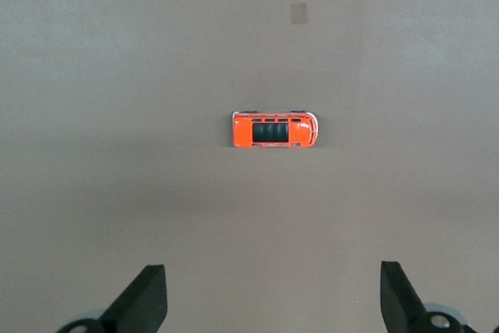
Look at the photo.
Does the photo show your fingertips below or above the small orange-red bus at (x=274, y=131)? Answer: Below.
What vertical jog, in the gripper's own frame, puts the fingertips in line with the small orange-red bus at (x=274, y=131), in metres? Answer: 0.033 up
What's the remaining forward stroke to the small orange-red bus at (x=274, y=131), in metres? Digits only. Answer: 0.349
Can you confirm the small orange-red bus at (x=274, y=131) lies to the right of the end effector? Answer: No.
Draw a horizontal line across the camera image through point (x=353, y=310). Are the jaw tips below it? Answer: No.
